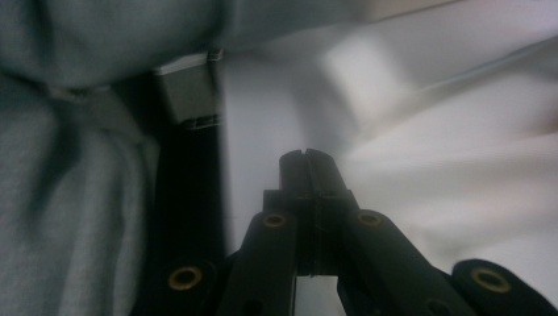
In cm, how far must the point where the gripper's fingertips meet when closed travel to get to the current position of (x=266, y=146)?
8.3

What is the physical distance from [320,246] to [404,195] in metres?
0.107

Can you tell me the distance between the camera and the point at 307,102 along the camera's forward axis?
0.202 meters

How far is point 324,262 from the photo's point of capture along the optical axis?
0.080 metres

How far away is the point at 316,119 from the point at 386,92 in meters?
0.052

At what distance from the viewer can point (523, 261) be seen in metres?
0.137

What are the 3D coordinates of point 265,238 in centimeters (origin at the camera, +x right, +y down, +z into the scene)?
(-0.3, 1.9, 6.6)

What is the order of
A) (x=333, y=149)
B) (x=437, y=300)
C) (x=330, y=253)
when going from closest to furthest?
1. (x=437, y=300)
2. (x=330, y=253)
3. (x=333, y=149)

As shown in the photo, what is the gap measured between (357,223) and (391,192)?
0.108 metres

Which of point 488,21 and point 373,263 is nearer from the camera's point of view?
point 373,263

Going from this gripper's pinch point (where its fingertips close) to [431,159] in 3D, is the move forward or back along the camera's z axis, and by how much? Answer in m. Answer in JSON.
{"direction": "forward", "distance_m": 0.062}

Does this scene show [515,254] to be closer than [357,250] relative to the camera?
No

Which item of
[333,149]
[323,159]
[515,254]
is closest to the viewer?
[323,159]

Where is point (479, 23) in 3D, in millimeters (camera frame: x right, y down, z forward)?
(151, -101, 213)

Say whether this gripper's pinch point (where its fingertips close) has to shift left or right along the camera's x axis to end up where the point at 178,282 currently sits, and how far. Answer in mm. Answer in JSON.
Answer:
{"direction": "left", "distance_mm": 29}

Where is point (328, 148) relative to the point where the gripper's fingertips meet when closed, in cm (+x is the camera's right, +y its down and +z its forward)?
(2.4, -1.3, 7.4)

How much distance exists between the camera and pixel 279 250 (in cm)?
6.3

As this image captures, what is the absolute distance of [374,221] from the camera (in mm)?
72

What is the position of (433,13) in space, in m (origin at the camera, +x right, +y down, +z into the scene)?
(0.121, -0.112, 0.222)

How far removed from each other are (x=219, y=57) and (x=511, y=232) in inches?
8.72

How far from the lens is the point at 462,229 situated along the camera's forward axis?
0.502 feet

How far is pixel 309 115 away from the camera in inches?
7.80

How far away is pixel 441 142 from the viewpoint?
0.583 ft

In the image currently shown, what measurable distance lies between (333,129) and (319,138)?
0.012 m

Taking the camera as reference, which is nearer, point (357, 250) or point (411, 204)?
point (357, 250)

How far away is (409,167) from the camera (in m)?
0.174

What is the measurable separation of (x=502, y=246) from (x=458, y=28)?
0.527 ft
